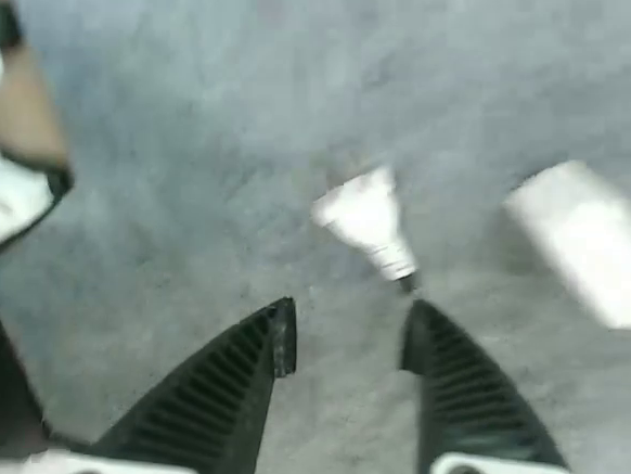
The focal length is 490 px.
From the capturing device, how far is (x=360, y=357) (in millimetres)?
199

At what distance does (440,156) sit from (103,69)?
107 millimetres

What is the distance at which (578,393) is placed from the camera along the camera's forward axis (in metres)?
0.197

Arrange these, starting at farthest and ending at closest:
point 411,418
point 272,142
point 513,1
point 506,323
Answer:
point 411,418, point 506,323, point 272,142, point 513,1

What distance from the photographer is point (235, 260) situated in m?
0.180

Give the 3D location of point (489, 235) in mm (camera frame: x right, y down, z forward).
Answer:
(61, 0, 168)

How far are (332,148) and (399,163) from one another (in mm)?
22

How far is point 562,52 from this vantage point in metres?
0.140

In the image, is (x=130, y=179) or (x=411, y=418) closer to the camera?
(x=130, y=179)

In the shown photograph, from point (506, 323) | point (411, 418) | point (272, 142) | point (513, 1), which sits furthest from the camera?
point (411, 418)

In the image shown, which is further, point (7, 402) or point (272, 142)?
point (7, 402)

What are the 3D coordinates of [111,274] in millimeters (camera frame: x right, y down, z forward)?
(-76, 14, 188)

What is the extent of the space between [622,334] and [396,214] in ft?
0.332

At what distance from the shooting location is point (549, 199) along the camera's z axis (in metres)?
0.151

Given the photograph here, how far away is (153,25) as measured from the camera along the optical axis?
0.476 ft

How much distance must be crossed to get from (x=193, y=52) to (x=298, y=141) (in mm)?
40

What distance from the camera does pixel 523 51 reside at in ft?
0.461

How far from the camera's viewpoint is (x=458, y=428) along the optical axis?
0.277 ft

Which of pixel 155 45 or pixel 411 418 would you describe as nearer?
pixel 155 45

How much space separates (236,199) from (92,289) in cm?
7.1

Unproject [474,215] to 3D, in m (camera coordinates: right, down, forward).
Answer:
(0.054, -0.007, 0.165)

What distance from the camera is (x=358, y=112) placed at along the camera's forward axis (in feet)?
0.499

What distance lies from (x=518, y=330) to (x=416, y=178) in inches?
2.97
